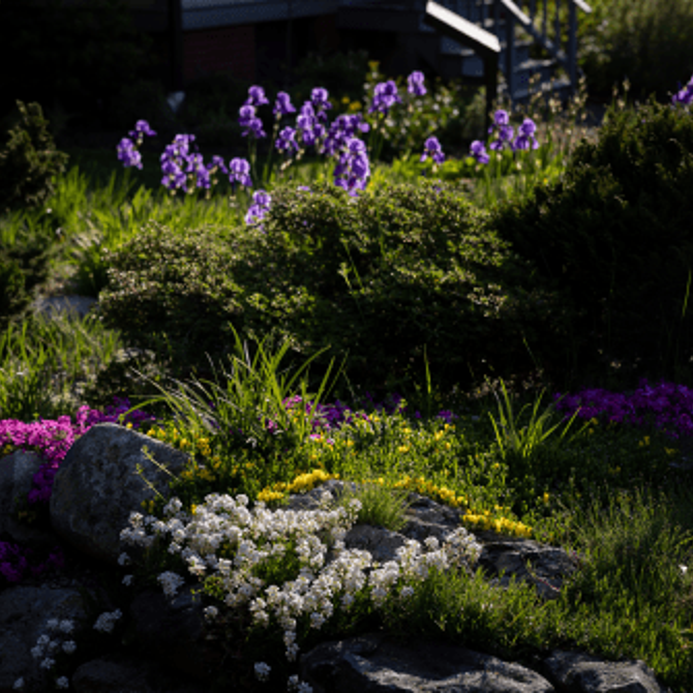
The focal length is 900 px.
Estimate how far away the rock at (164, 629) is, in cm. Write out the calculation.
Edges: (185, 589), (185, 675)
Actual size ≈ 29.0 cm
Size in pixels = 675 - 589 = 86 px
Distance = focal length * actual size / size in pixels = 900 * 29.0 / 86 = 303.5 cm
